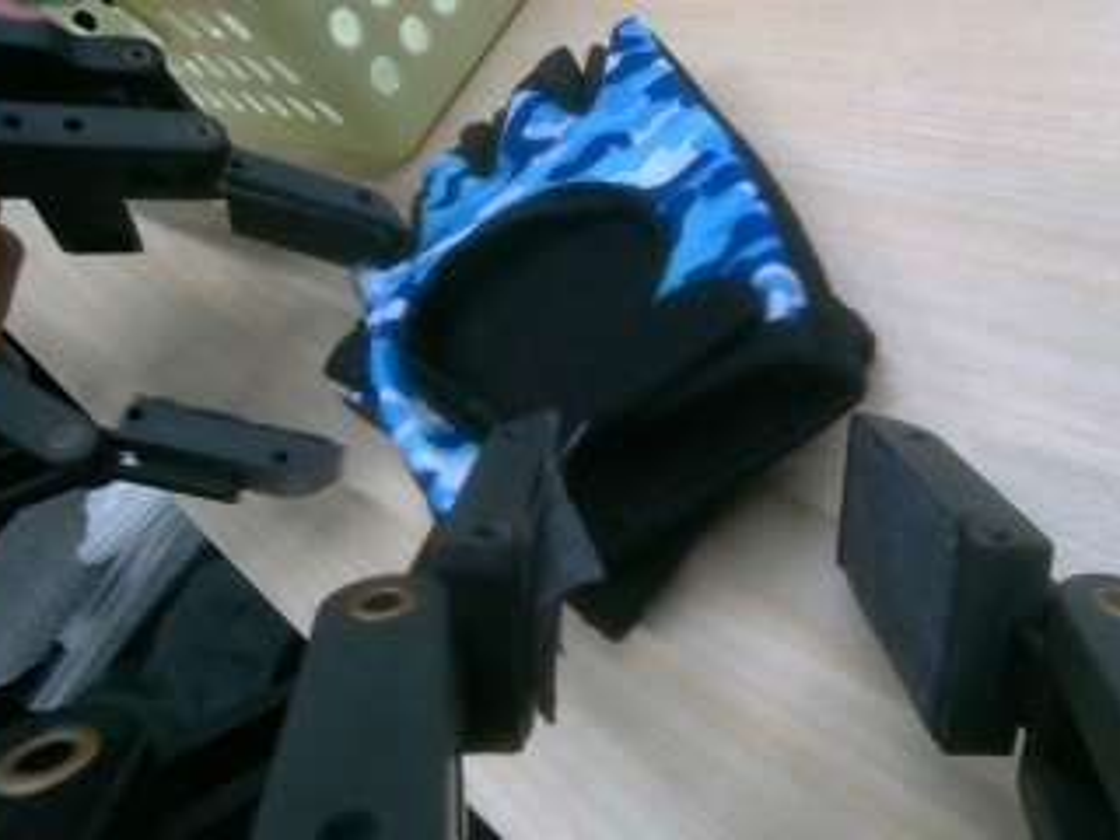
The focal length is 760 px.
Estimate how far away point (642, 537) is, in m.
0.106
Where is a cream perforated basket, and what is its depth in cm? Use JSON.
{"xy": [323, 75], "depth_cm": 19.9}
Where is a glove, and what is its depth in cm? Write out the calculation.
Position in the image: (607, 292)
Edge pixels: (427, 494), (759, 168)
Apparent size = sqrt((759 - 427)**2 + (494 - 168)**2) = 465 px
Physical size ~ 7.8 cm
Distance from the camera = focal length * physical size / apparent size = 760 * 7.8 / 465 = 12.7 cm
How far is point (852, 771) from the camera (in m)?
0.110
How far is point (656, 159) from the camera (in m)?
0.146
